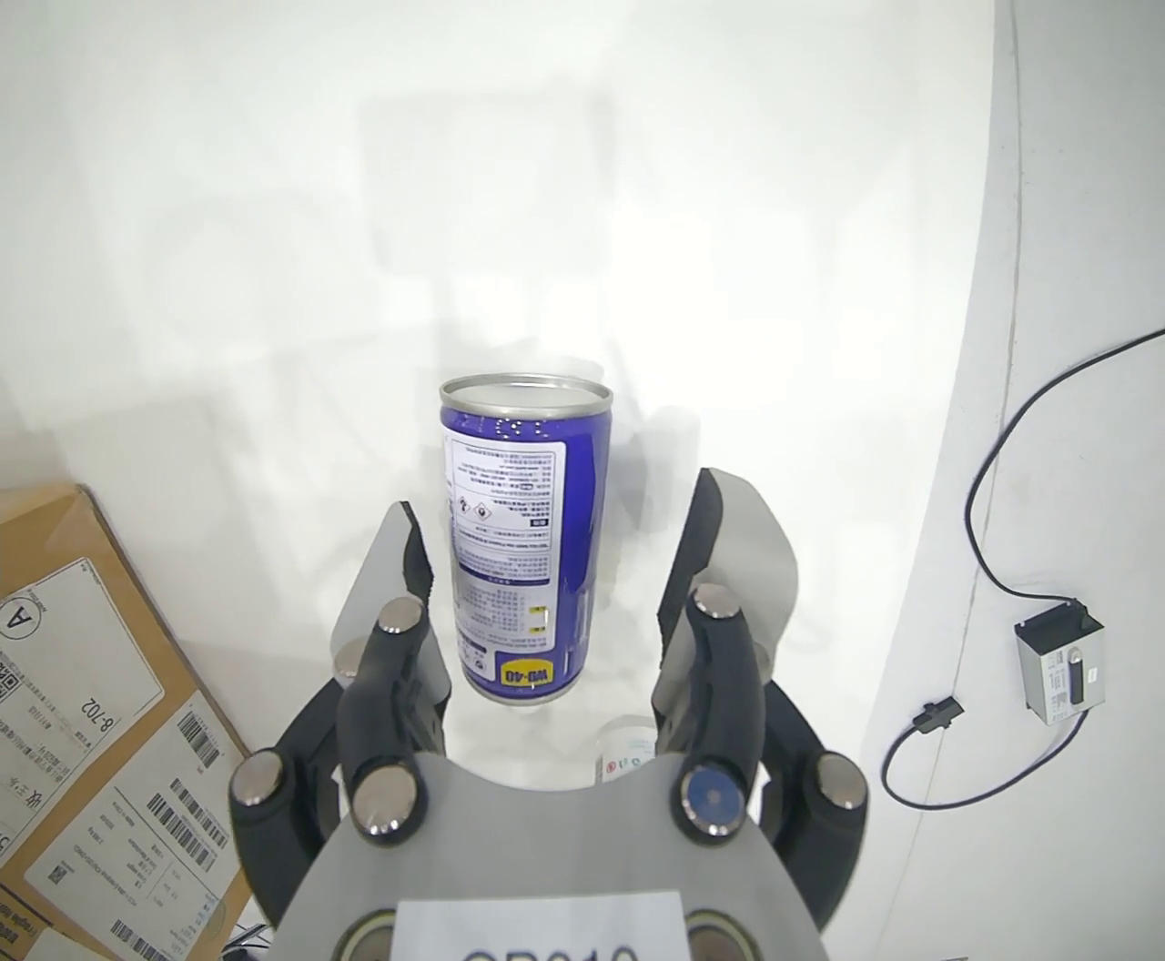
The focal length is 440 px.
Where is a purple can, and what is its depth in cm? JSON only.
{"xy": [528, 441], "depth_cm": 10.4}
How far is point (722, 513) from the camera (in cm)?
9.3
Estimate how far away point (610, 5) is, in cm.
9.8
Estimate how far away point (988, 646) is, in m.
0.856
